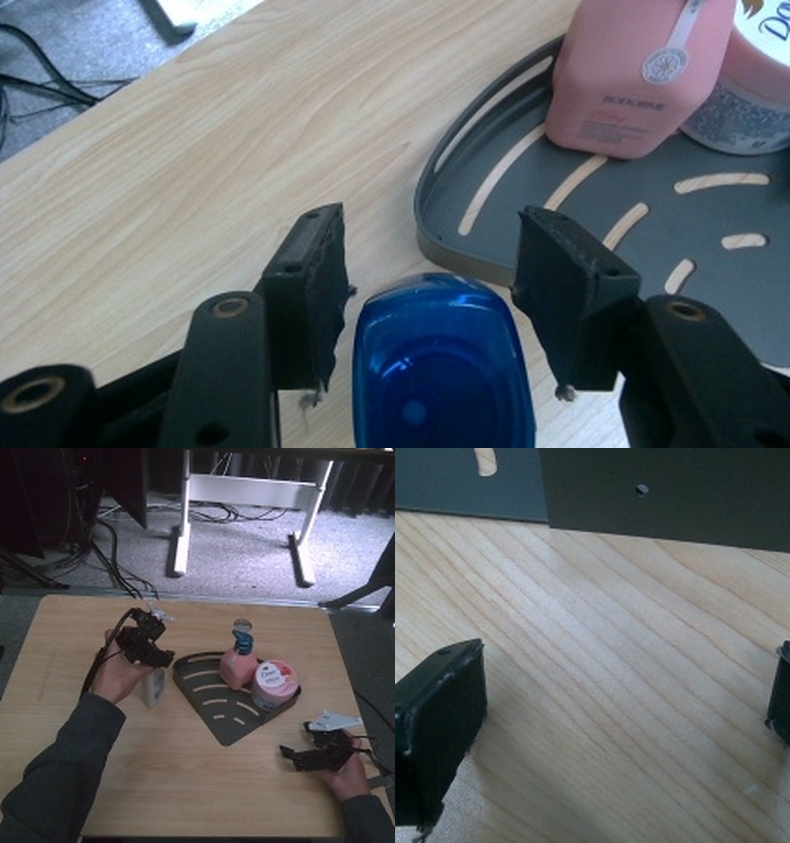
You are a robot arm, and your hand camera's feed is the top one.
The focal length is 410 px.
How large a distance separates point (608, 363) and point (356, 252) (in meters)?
0.189

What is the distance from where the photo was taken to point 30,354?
0.828 feet

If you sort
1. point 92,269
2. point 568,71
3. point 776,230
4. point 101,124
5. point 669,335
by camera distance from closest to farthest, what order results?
point 669,335
point 568,71
point 776,230
point 92,269
point 101,124

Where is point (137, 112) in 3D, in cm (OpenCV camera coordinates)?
(-20.0, -8.6, 31.1)

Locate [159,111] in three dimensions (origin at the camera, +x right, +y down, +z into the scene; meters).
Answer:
(-0.182, -0.087, 0.310)

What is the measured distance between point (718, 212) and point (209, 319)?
0.287 metres

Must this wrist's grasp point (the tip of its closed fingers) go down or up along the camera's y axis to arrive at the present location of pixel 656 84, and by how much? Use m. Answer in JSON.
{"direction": "up", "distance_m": 0.073}

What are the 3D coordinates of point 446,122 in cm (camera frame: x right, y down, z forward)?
(3.6, -7.1, 28.3)

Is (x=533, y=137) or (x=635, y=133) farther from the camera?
(x=533, y=137)

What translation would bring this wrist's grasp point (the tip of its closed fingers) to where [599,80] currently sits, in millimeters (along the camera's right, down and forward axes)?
(91, -78, 85)

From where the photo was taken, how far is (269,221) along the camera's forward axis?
0.269 m

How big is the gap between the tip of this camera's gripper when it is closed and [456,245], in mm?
139

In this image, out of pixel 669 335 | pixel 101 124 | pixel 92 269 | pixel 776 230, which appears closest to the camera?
pixel 669 335

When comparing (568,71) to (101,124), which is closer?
(568,71)

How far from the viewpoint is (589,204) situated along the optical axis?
252 millimetres

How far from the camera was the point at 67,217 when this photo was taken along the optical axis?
0.933 feet

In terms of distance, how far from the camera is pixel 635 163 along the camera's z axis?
0.258 metres

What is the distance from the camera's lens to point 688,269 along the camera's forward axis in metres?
0.232

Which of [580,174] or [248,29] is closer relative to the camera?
[580,174]

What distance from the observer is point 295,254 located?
84 mm

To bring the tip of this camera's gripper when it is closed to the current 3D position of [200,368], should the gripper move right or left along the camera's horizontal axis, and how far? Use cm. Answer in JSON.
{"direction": "left", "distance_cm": 3.7}

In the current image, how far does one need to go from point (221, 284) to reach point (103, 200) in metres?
0.116

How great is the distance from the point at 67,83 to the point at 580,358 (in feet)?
4.945

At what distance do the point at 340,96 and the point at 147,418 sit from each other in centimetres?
26.7

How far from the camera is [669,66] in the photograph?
0.181m

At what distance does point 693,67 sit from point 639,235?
0.099 m

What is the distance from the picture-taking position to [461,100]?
11.32 inches
